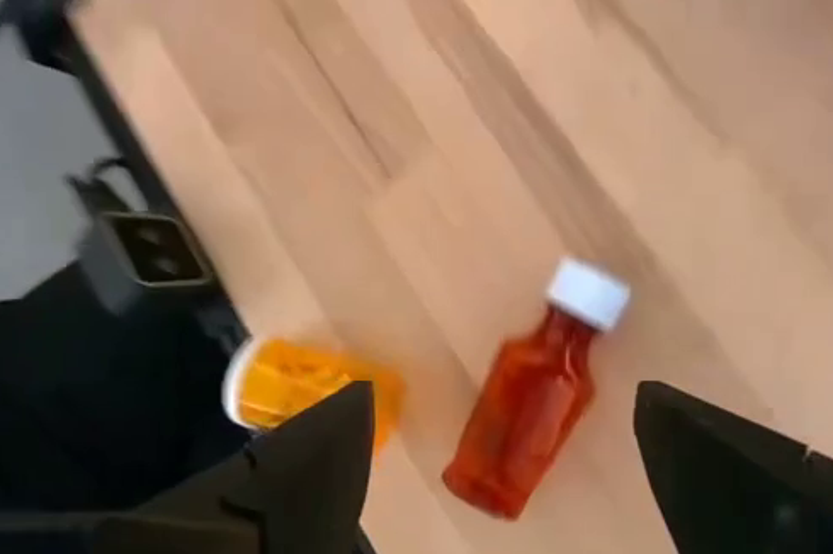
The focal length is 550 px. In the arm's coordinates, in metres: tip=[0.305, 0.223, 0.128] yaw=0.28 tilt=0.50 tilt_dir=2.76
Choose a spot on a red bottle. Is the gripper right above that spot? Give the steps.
Red bottle: at (532, 395)
Spot straight below the gripper: (594, 339)
Error right in the image ≈ -0.022 m
Error up in the image ≈ -0.022 m
Image right, in the arm's axes = (cos(yaw), sin(yaw)) = (cos(0.28), sin(0.28)) = (0.961, 0.276)
Image up, in the arm's axes = (-sin(yaw), cos(yaw)) = (-0.276, 0.961)
Move = error right × image right + error up × image up = -0.022 × (0.961, 0.276) + (-0.022) × (-0.276, 0.961) = (-0.015, -0.027) m
Target = tip + move = (0.305, 0.223) + (-0.015, -0.027) = (0.290, 0.196) m
Distance to move = √((-0.015)² + (-0.027)²) = 0.031 m
Lined up (within 0.02 m)? 0.031 ≥ 0.02, so no
